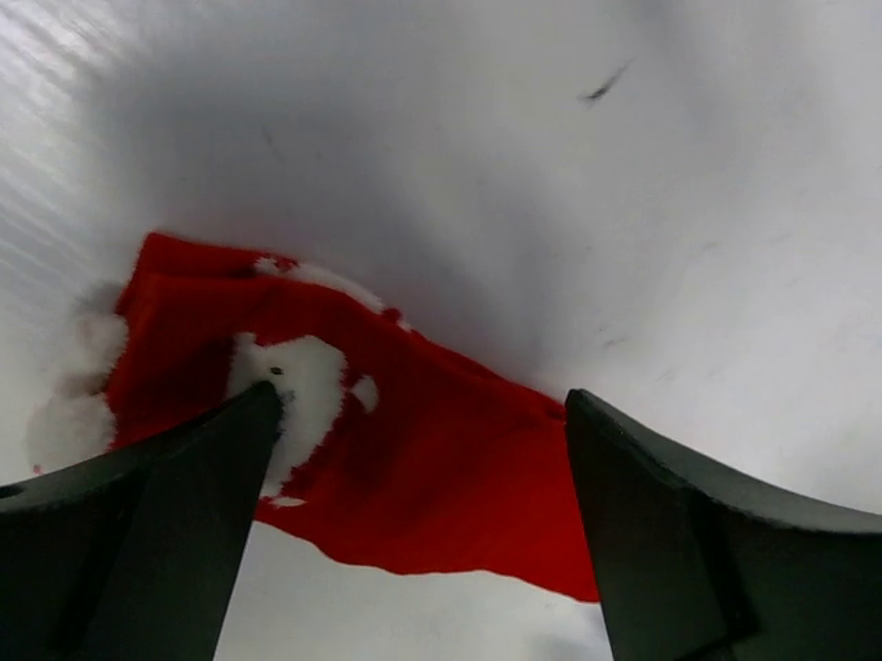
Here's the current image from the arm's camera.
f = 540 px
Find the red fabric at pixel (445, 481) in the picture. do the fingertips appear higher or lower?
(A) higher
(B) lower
(A)
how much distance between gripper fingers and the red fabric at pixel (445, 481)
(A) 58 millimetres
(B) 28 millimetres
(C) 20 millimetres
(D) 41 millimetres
(D)
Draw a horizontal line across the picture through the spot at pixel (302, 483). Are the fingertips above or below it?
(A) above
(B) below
(A)
